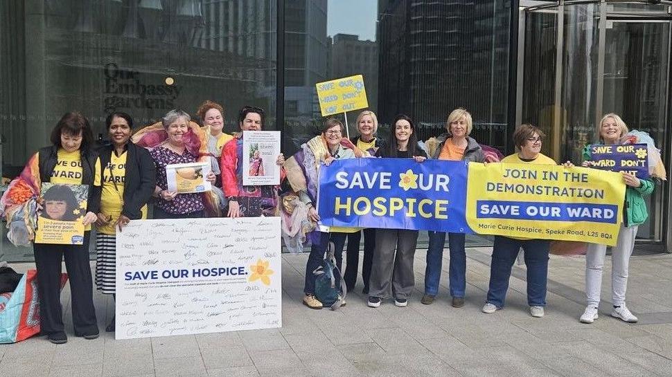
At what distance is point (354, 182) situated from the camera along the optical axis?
5938mm

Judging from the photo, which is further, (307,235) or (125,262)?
(307,235)

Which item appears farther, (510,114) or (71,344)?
(510,114)

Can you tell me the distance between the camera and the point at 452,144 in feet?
20.2

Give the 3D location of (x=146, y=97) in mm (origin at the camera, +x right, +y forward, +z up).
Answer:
(-2435, 8586, 1175)

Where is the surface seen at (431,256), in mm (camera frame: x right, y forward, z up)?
(892, 6211, -638)

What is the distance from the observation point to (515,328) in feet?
18.1

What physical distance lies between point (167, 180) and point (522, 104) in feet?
19.9

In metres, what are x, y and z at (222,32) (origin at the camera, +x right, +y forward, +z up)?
(-1.49, 8.79, 2.05)

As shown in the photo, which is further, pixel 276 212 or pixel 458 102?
pixel 458 102

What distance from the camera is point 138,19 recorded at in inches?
337

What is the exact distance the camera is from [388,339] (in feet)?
16.9

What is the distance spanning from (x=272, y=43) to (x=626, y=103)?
5295mm

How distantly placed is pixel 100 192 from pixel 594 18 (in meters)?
6.93

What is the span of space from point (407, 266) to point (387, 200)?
0.64m

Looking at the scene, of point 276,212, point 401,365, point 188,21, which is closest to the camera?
point 401,365

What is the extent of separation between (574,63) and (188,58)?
5.16 metres

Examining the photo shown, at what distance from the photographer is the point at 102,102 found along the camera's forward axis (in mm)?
8469

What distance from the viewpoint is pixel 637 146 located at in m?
5.61

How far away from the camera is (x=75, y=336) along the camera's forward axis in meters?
5.09

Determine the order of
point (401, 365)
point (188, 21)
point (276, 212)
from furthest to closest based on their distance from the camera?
point (188, 21), point (276, 212), point (401, 365)

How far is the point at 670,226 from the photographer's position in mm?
9359

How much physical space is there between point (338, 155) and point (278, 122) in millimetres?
2988
